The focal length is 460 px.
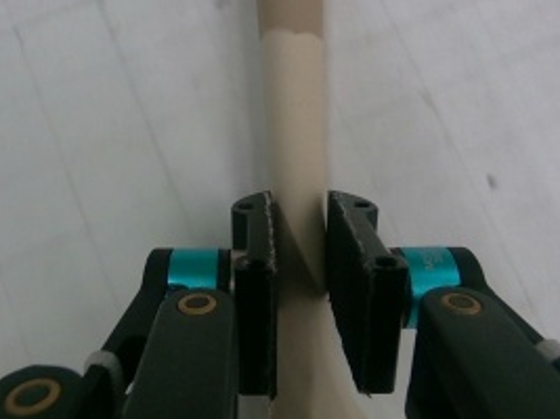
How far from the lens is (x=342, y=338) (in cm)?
8.3

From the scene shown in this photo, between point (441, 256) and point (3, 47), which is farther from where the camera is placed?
point (3, 47)

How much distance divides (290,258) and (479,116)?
69mm

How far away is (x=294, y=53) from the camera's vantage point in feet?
0.326

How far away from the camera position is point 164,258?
7.5cm

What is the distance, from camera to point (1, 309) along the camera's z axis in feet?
0.351

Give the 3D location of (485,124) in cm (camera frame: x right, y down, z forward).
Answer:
(5.4, -2.2, 12.4)

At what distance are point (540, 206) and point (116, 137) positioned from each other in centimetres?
11.1

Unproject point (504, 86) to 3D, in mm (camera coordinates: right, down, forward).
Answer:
(60, -33, 126)

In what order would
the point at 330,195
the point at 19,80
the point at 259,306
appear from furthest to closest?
the point at 19,80
the point at 330,195
the point at 259,306

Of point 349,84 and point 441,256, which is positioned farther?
point 349,84

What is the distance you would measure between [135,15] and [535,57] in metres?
0.109

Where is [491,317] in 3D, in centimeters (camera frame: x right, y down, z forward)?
(2.9, 1.5, 6.4)

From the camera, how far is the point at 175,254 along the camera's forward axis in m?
0.076

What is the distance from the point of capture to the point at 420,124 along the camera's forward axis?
0.123m

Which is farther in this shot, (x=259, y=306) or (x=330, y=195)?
(x=330, y=195)

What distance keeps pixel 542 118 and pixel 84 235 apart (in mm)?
123

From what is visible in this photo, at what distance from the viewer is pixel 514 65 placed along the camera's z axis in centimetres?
12.7

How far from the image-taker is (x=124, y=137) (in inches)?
4.55

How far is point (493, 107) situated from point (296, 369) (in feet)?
0.284

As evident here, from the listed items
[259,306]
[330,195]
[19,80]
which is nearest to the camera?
[259,306]

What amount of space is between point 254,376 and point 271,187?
40mm

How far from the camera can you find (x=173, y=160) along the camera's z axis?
0.116 m
